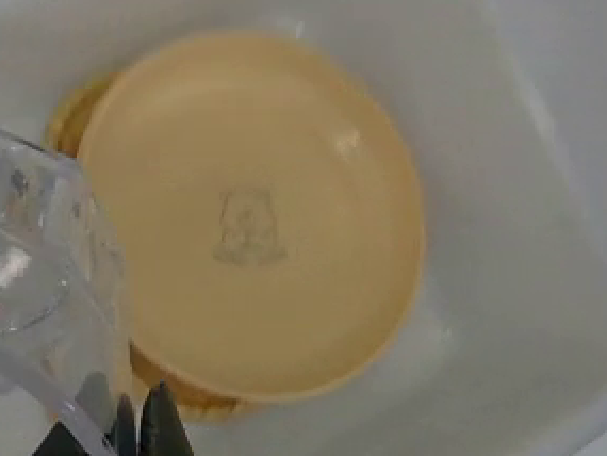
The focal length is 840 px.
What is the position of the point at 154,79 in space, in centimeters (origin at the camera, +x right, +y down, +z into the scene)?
(-8.1, -7.9, 45.2)

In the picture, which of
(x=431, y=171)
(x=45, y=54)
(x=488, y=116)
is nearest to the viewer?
(x=45, y=54)

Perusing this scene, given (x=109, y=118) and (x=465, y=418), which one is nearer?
(x=109, y=118)

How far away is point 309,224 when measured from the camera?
478 millimetres

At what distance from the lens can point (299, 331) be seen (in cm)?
46.3

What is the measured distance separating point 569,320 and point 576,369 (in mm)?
28

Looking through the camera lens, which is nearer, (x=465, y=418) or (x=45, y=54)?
(x=45, y=54)

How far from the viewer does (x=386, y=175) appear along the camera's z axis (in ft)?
1.610

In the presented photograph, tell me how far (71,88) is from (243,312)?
152mm

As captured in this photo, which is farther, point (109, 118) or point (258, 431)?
point (258, 431)

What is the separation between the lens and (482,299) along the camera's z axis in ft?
1.723

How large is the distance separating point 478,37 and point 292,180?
0.119 m

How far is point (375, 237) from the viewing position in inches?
19.12

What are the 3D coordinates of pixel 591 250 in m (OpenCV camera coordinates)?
(0.143, 0.013, 0.453)

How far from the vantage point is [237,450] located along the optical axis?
0.466 metres

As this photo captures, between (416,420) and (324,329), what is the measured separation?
0.093 metres

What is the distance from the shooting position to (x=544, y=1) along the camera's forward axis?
0.647 m

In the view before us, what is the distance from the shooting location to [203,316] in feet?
1.446

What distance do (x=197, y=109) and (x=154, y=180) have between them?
0.157ft

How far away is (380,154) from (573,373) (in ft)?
0.515

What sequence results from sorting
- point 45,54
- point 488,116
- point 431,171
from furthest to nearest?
point 431,171, point 488,116, point 45,54

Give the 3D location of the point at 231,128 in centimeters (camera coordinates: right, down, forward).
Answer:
(-4.1, -5.4, 47.1)

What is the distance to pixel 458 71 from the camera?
1.549 ft
